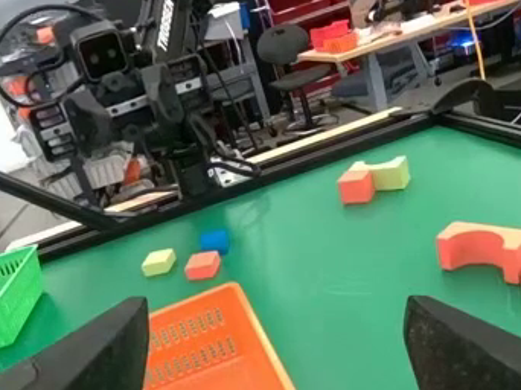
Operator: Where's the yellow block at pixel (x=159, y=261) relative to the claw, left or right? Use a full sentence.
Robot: Relative to my fingers, the yellow block at pixel (x=159, y=261) is on my left.
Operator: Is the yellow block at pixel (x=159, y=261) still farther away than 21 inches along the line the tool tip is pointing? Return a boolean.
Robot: False
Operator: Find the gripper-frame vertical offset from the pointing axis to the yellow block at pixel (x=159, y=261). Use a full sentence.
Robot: The TCP, moving up or down in the gripper's own frame to center on the yellow block at pixel (x=159, y=261), needs to go 6.6 inches down.
